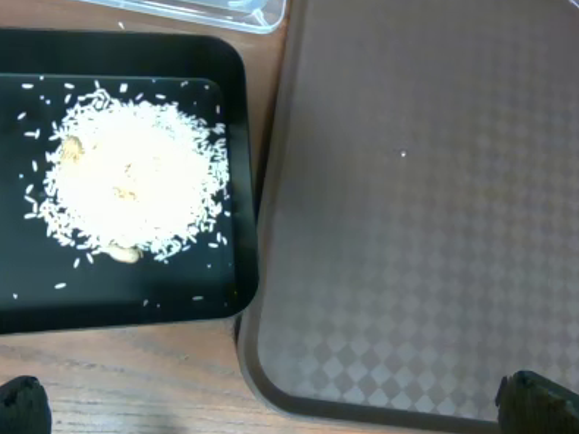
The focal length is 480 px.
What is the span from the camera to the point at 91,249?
12.03 inches

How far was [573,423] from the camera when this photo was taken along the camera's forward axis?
74mm

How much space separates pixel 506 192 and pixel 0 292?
1.235ft

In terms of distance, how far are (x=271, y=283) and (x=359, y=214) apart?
8.5 cm

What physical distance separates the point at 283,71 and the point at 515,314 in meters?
0.26

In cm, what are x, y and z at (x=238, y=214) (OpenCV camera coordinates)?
(-3.6, -0.1, 33.2)

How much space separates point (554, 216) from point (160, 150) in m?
0.32

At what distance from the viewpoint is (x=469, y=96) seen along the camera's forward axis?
15.92 inches

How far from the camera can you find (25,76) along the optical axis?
320mm

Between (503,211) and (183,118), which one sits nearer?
(183,118)

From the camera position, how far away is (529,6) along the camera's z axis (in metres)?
0.44

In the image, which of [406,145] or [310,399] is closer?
[310,399]

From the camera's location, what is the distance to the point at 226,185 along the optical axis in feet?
1.11

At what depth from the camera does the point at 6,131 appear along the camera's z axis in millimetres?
309

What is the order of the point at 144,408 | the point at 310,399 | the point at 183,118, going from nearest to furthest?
the point at 144,408
the point at 310,399
the point at 183,118

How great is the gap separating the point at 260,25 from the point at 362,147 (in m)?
0.12

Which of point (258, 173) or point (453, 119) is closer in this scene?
point (258, 173)

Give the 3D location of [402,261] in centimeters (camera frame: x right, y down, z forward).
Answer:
(8.3, 3.3, 35.7)

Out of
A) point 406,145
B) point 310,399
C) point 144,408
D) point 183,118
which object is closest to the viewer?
point 144,408

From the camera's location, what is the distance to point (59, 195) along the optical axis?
307mm

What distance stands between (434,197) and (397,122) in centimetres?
6.6

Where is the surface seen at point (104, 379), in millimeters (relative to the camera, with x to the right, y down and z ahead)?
(-117, 103, 293)

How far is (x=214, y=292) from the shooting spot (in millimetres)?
320
